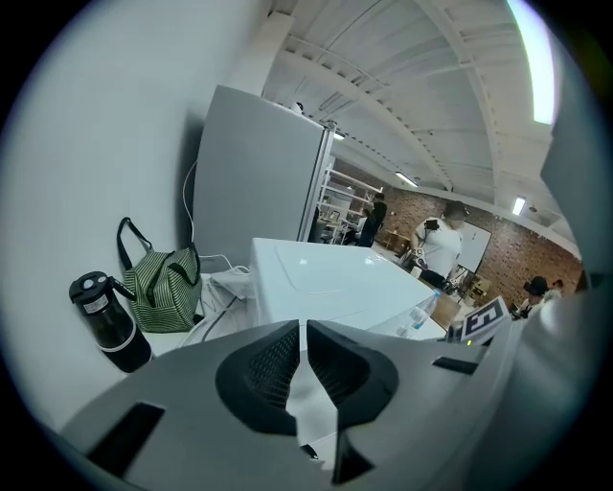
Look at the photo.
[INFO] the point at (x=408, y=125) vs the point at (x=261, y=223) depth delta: 124.4 centimeters.
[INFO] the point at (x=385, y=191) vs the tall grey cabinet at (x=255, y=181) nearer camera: The tall grey cabinet at (x=255, y=181).
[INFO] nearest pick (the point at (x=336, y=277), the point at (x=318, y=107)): The point at (x=336, y=277).
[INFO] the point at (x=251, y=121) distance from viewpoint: 45.1 centimeters.
